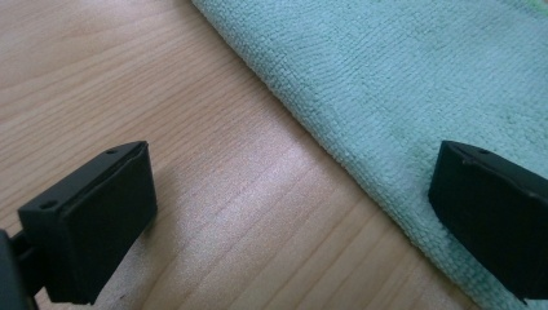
- How far away from the viewer does pixel column 204, row 251 sit? Answer in a sentence.
- It's about 3.5 inches away.
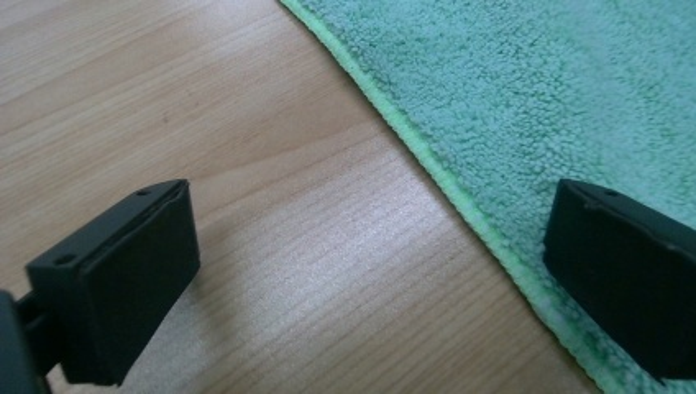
- How far away from the viewer does pixel column 261, row 247 sit? Answer in a sentence.
- It's about 3.9 inches away.
